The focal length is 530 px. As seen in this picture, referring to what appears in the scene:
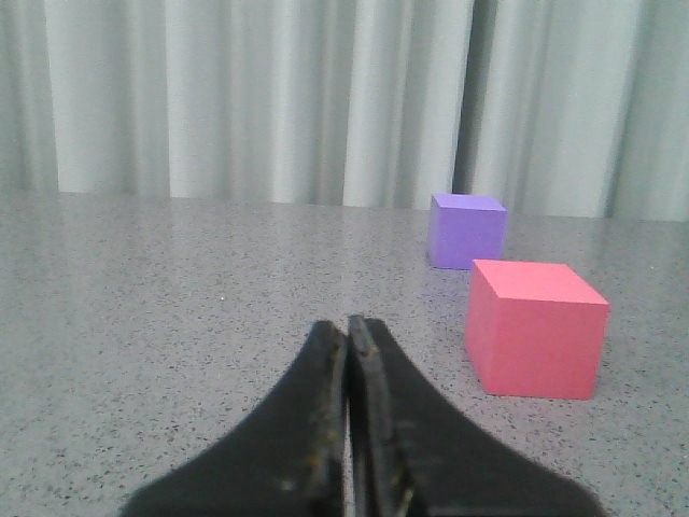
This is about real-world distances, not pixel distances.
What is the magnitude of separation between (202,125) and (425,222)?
12.53 inches

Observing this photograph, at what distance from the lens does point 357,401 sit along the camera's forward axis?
0.103 m

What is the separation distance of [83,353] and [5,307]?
0.098 m

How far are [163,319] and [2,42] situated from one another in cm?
53.8

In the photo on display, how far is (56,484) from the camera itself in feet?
0.733

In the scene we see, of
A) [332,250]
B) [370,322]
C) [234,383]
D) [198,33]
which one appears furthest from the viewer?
[198,33]

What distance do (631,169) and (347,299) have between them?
1.773 feet

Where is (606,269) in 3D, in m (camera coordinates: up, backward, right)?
(-0.034, -0.521, 0.256)

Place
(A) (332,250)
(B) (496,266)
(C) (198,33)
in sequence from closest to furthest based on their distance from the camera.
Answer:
(B) (496,266) → (A) (332,250) → (C) (198,33)

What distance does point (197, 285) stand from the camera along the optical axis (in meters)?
0.430

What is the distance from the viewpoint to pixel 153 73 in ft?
2.270

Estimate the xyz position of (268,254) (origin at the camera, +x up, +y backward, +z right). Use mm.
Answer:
(-19, -510, -74)

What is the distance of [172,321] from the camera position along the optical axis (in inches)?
14.50

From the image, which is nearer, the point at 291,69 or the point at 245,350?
the point at 245,350

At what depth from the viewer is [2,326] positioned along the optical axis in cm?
34.9

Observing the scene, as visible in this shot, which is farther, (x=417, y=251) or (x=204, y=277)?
(x=417, y=251)

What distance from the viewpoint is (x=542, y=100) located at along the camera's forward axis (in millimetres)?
718

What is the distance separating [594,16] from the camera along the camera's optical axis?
26.21 inches

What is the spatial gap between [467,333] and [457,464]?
0.974ft

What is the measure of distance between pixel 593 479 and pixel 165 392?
0.217 meters

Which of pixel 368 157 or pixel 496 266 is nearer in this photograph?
pixel 496 266

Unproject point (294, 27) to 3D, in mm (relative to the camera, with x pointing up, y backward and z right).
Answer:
(255, -653, -63)

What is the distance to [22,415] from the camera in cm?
26.5
